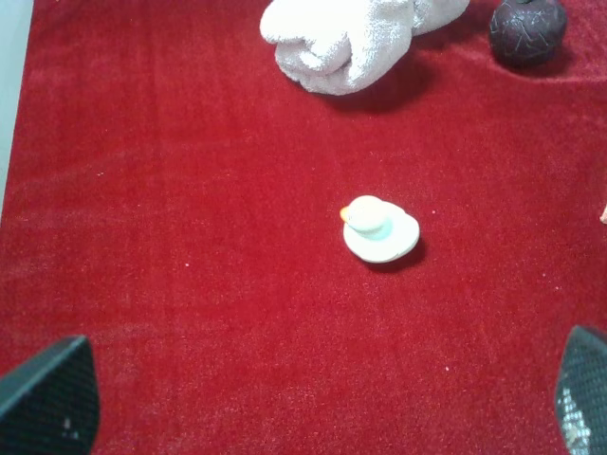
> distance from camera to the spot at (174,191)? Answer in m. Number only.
0.459
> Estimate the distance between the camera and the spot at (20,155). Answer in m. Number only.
0.490
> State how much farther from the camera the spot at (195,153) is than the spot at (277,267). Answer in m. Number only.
0.065
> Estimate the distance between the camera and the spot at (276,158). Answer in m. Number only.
0.470
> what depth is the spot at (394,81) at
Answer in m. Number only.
0.498
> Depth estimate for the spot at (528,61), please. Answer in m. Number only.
0.474
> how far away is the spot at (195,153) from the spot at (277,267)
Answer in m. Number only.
0.132
